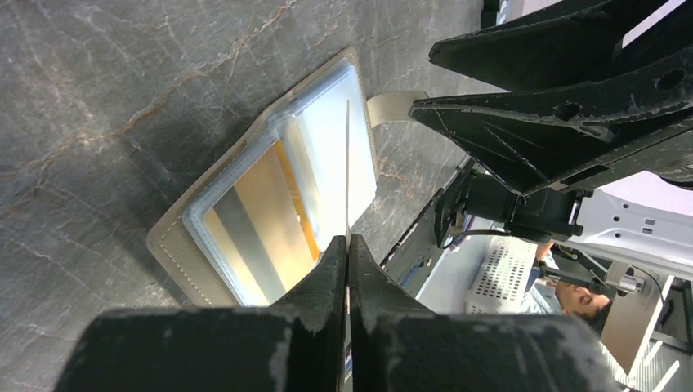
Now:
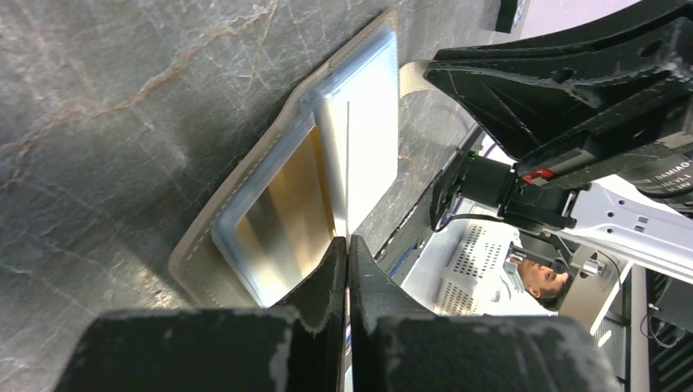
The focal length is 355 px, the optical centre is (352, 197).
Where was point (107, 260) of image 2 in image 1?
[108, 253]
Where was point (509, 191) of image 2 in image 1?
[513, 204]
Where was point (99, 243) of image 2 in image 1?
[101, 238]
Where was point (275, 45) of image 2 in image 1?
[241, 82]
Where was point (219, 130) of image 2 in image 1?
[197, 150]
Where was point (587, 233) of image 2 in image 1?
[595, 239]
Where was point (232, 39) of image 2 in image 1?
[202, 80]
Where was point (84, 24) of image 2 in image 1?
[86, 77]
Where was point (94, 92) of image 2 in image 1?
[94, 123]
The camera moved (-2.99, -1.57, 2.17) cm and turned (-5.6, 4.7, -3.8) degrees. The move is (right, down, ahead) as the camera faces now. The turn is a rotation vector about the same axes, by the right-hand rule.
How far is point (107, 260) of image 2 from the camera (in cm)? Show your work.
In image 1: (108, 253)
Lens distortion: small
Corrected for the turn = (108, 253) rotated by (5.6, -4.7, 3.8) degrees = (63, 202)
Shift in y = 202 - 260 = -58 px
Pixels from centre = 202 - 197 = 5 px
Depth = (focal length * move down - pixels from centre * move ahead) / shift = (355 * (-1.57) - 5 * 2.17) / (-58) = (-557.35 - 10.85) / (-58) = -568.2 / (-58) = 9.8 cm
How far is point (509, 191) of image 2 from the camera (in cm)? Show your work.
In image 1: (513, 204)
Lens distortion: small
Corrected for the turn = (513, 204) rotated by (5.6, -4.7, 3.8) degrees = (480, 179)
Shift in x = 480 - 509 = -29 px
Pixels from centre = 480 - 352 = 128 px
Depth = (focal length * move right - pixels from centre * move ahead) / shift = (355 * (-2.99) - 128 * 2.17) / (-29) = (-1061.45 - 277.76) / (-29) = -1339.21 / (-29) = 46.2 cm
